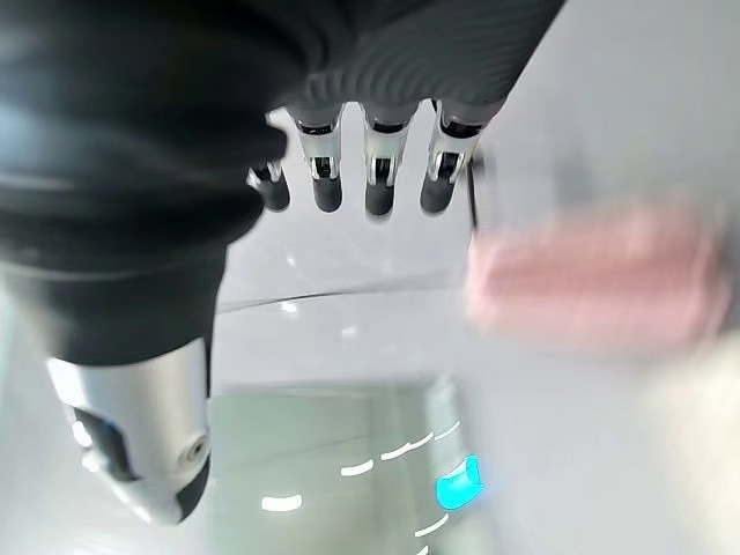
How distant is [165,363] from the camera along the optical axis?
0.207 feet

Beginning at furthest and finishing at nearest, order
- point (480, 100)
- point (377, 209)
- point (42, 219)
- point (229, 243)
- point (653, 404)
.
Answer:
point (653, 404), point (377, 209), point (480, 100), point (229, 243), point (42, 219)

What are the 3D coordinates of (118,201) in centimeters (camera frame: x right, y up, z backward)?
(-3.0, 1.2, -4.7)

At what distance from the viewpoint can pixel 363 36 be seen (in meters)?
0.07

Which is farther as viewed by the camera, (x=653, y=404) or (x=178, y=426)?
(x=653, y=404)

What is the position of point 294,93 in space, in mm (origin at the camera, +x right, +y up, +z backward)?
(-10, 35, -65)

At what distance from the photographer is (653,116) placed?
0.68m

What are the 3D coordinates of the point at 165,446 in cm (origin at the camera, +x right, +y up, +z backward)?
(-3.7, -3.0, -7.2)

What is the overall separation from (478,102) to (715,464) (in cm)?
55.5

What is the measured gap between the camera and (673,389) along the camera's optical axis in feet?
1.65

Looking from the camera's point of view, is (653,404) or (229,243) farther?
(653,404)

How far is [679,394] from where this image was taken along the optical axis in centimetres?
48.8

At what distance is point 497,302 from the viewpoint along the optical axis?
0.66 m

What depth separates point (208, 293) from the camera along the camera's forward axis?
6.9 cm

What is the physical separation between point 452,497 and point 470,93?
28.34 inches

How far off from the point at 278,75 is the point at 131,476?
0.254 ft

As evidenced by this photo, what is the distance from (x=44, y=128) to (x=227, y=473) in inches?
37.02

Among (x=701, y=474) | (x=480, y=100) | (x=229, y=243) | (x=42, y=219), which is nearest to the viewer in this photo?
(x=42, y=219)

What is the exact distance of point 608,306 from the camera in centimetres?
56.3

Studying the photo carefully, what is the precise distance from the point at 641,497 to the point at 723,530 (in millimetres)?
119

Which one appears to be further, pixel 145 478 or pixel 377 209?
pixel 377 209

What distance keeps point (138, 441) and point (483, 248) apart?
705 millimetres

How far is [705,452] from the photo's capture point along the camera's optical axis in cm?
43.2
